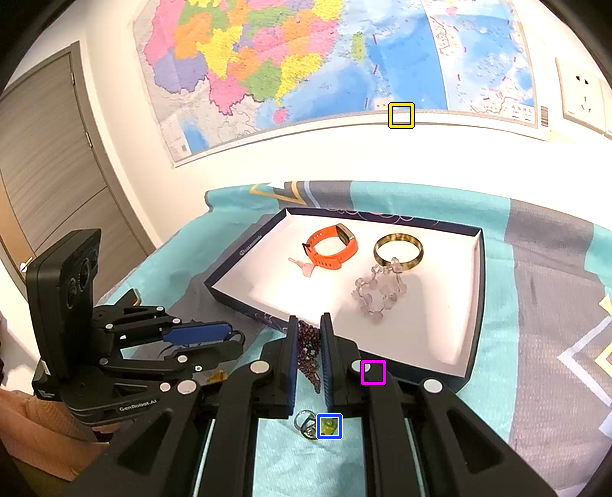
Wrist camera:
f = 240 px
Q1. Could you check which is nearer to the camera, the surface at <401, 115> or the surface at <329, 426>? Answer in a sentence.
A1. Of the surface at <401, 115> and the surface at <329, 426>, the shallower in depth is the surface at <329, 426>.

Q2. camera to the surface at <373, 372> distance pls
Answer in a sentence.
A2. In this image, the depth of the surface at <373, 372> is roughly 2.9 inches.

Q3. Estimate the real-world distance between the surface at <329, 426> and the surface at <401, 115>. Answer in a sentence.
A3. The straight-line distance between the surface at <329, 426> and the surface at <401, 115> is 14.4 inches.

